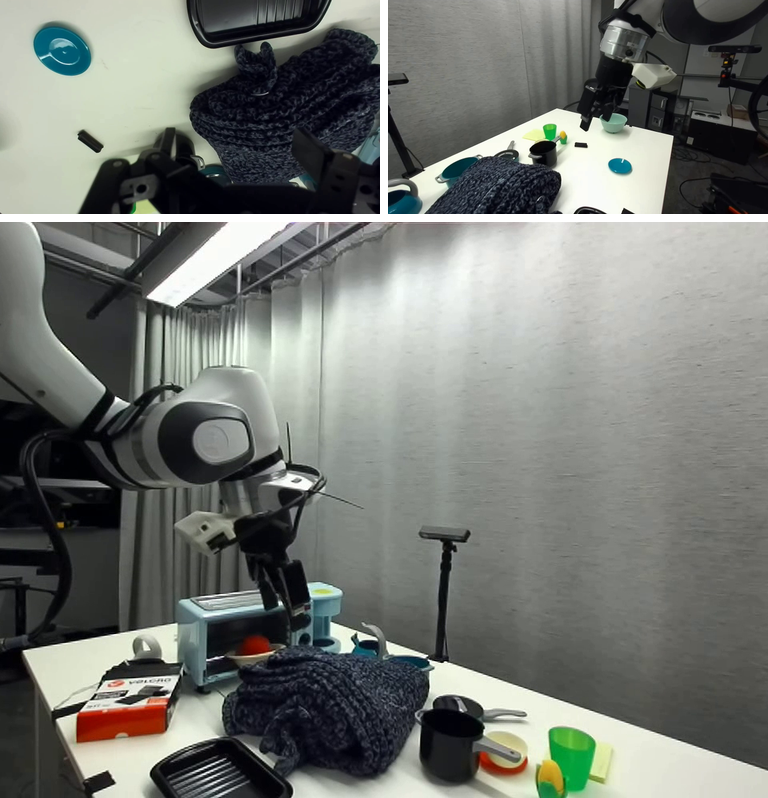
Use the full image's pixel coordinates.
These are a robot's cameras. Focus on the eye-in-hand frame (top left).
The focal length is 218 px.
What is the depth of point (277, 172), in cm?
47.2
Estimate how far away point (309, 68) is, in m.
0.420
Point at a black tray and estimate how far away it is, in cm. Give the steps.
Pixel: (227, 17)
Edges: (191, 24), (317, 24)
Size in the image = 317 - 191 = 126 px
Physical size: about 23.9 cm
Distance = focal length * physical size / size in the image = 218 * 23.9 / 126 = 41.4 cm
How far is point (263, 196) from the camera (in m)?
0.089
